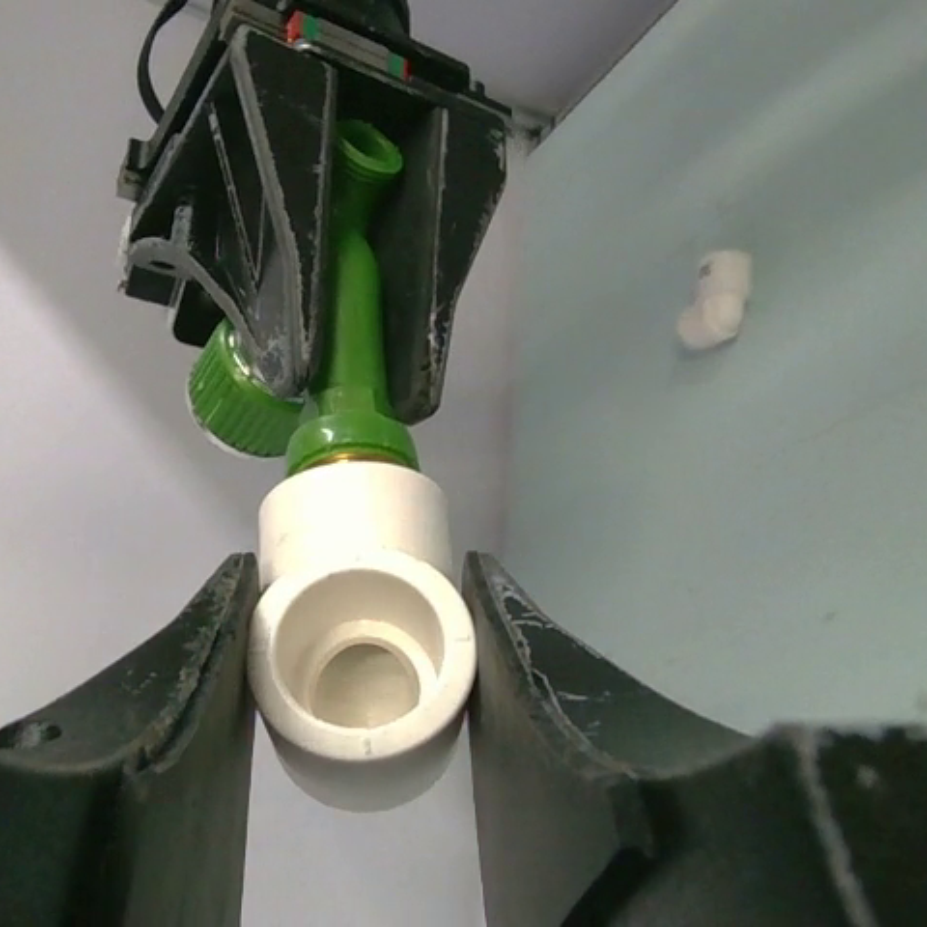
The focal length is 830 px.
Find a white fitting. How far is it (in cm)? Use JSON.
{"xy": [360, 628], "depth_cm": 12.9}
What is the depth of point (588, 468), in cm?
71.8
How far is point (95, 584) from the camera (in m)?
0.675
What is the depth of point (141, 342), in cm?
73.7
